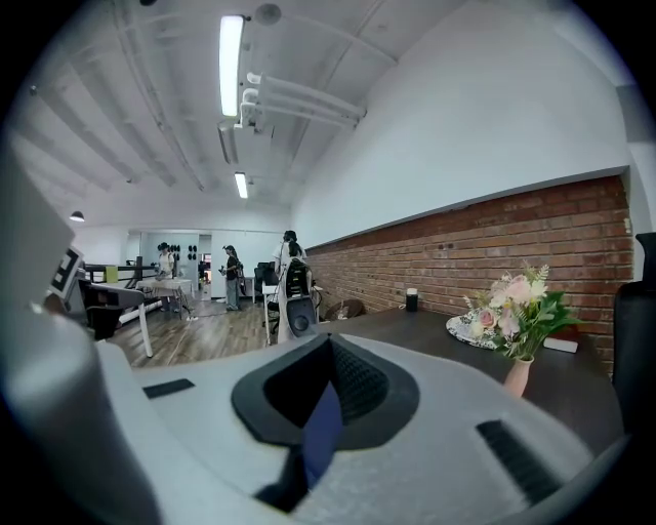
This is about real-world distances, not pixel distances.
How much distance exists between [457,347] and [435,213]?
849 mm

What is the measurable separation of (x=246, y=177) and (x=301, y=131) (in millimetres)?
1704

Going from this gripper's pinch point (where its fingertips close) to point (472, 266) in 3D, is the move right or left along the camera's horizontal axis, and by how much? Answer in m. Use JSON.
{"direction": "right", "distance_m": 0.858}

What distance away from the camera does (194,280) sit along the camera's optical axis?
434.5cm

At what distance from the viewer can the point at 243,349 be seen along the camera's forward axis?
1716mm

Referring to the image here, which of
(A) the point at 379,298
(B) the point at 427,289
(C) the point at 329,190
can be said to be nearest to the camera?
(B) the point at 427,289

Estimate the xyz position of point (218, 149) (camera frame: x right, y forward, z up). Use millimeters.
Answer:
(-2283, 2464, 2276)

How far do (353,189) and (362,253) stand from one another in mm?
739

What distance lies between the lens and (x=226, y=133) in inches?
59.81

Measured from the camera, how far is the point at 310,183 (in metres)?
3.08

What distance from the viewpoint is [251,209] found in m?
4.53

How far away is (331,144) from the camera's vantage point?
215.5 centimetres

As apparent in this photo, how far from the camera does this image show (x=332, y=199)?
2.13m

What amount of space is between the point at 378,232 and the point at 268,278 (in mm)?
2197

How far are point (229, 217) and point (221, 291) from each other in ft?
7.43

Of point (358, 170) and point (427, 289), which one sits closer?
point (427, 289)

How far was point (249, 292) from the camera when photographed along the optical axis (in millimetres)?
4349

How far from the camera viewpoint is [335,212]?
2.05m

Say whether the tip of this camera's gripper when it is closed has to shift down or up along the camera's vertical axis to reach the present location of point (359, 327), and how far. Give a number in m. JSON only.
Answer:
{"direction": "down", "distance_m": 0.326}

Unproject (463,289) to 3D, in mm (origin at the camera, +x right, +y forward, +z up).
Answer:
(831, 764, -195)

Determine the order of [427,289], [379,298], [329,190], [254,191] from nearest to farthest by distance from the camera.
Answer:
[427,289] → [379,298] → [329,190] → [254,191]

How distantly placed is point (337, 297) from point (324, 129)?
8.371ft

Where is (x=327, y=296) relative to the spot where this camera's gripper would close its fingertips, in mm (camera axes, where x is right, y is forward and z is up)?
(0, 2483, -610)

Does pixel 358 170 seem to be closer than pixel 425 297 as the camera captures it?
No

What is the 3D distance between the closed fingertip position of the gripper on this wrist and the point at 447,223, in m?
1.14

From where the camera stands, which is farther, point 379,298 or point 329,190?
point 329,190

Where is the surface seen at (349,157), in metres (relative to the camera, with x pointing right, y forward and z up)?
(0.260, 1.713, 1.236)
